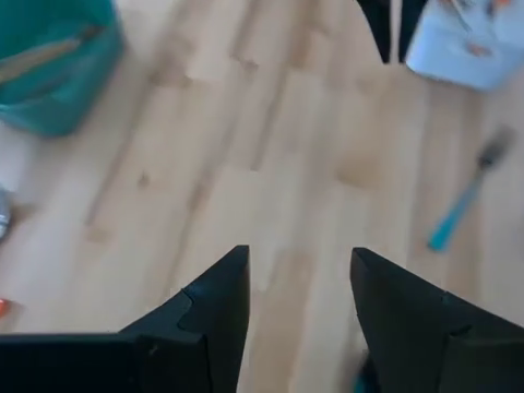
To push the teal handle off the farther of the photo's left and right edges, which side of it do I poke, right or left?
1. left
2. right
2
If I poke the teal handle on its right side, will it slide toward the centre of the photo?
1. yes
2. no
1
